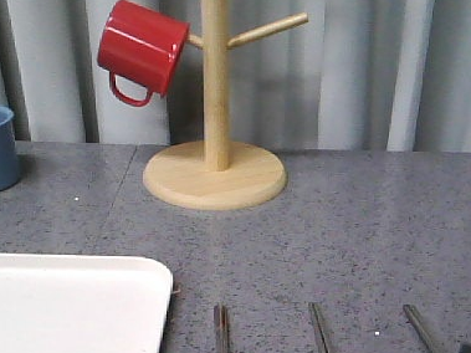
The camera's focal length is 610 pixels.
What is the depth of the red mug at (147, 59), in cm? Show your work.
Physical size ≈ 6.8 cm
Edge pixels: (101, 42), (174, 70)
Size in the image = √((174 − 101)² + (70 − 42)²) = 78 px
Depth = focal length × physical size / size in the image = 610 × 6.8 / 78 = 53.2 cm
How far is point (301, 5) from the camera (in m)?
0.66
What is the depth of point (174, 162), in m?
0.65
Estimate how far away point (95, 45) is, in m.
0.67
